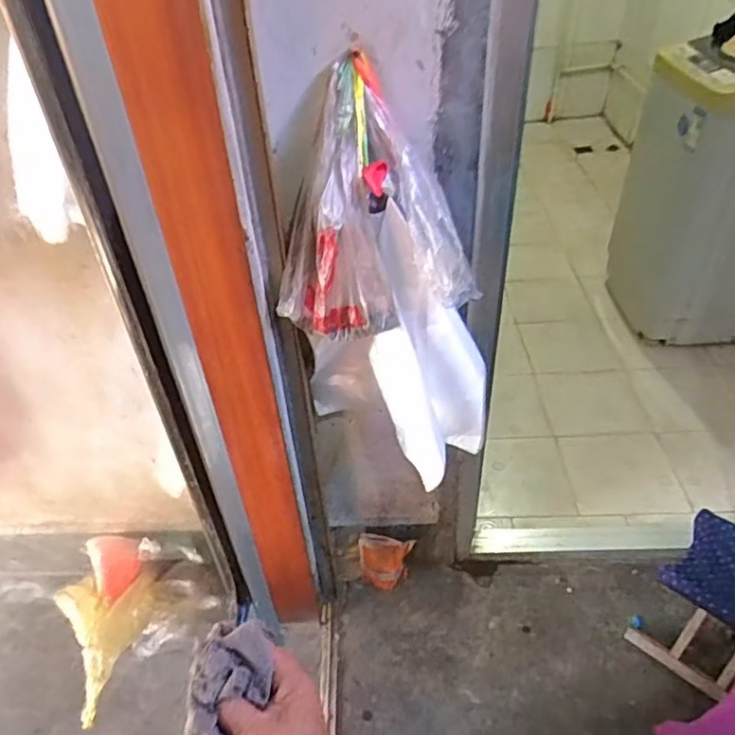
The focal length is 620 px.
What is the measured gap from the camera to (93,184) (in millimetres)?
317

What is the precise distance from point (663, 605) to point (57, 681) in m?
1.374

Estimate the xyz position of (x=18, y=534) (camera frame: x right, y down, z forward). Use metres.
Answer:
(-0.828, 0.398, 1.391)

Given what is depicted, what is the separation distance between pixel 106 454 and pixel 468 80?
0.954 meters

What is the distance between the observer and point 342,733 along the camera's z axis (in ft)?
3.943

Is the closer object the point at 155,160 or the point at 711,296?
the point at 155,160

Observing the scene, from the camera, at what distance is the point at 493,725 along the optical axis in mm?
1222

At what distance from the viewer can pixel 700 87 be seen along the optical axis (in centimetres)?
169.9

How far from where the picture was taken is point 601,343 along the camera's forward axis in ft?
6.957

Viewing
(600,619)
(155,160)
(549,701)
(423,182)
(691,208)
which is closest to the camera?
(155,160)

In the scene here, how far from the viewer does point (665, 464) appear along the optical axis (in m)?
1.718

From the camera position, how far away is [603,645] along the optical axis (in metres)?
1.331

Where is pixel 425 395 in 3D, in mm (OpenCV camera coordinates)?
(91, 48, 999)

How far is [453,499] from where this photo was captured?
1359 mm

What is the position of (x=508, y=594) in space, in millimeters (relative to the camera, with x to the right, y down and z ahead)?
(325, 533, 1434)

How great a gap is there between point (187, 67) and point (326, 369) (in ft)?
1.756

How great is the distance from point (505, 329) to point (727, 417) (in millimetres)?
728

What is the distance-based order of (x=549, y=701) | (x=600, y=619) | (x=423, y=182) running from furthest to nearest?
(x=600, y=619) → (x=549, y=701) → (x=423, y=182)

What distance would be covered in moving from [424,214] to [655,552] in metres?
1.071

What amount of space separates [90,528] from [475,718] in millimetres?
942

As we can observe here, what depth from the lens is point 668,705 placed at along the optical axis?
1229mm

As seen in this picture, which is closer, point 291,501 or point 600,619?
point 291,501

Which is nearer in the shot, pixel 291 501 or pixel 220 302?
pixel 220 302
